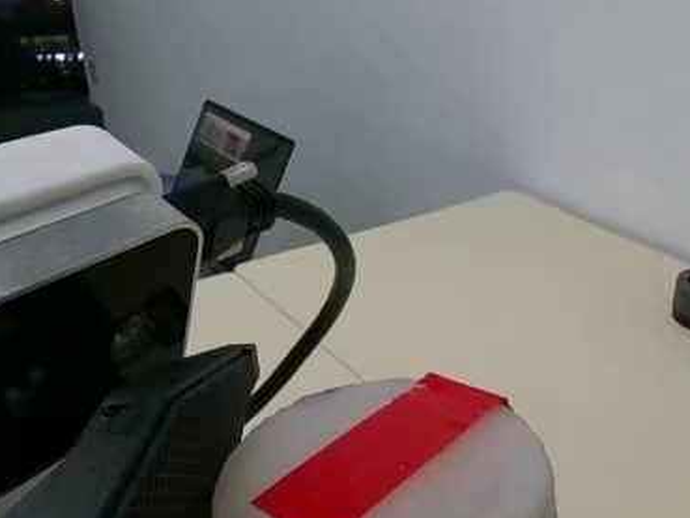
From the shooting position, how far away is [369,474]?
3.38 inches

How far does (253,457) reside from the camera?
0.09 metres

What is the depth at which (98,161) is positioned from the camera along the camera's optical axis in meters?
0.12

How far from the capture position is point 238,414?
91 millimetres

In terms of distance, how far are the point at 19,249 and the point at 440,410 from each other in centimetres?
6.3

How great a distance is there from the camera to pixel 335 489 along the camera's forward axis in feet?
0.28

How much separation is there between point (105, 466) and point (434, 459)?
0.04 meters

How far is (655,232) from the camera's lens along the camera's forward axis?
76.4cm

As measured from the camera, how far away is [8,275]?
0.341ft

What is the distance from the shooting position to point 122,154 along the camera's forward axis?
0.12 metres

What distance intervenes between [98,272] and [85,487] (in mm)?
49

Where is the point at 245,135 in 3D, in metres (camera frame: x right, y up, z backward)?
(-0.130, 0.164, -1.017)

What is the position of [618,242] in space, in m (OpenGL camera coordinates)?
(0.299, 0.018, -0.778)

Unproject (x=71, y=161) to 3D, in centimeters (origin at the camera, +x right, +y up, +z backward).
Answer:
(-4.2, 1.5, -12.1)

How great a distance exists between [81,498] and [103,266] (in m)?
0.05

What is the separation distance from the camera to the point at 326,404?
99 mm
